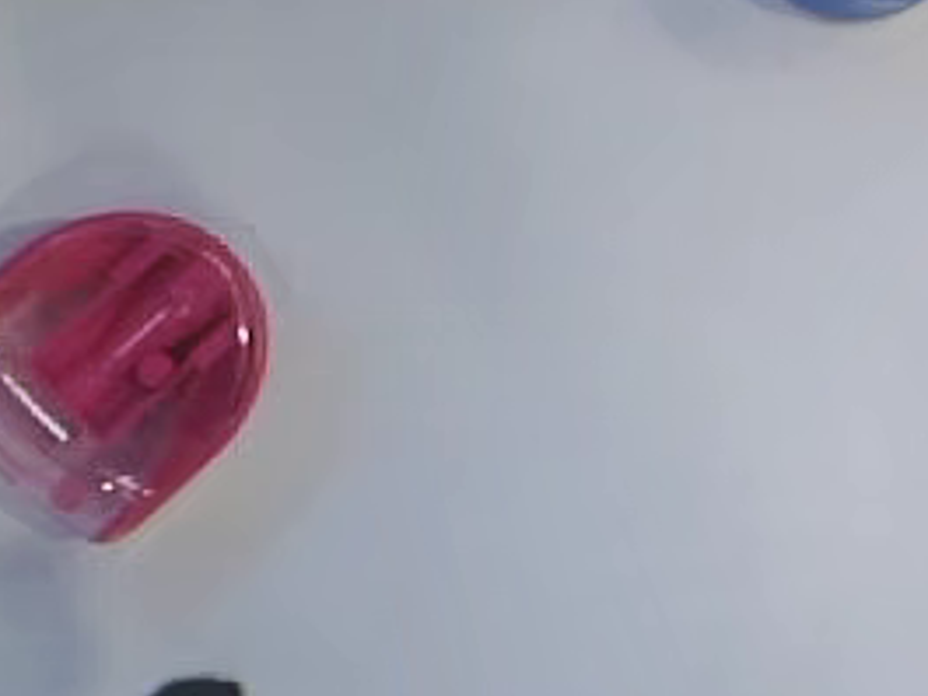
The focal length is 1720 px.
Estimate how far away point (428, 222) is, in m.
0.250
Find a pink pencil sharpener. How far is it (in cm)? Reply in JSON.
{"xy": [96, 368], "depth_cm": 22.2}
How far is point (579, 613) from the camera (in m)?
0.254
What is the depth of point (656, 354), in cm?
25.9
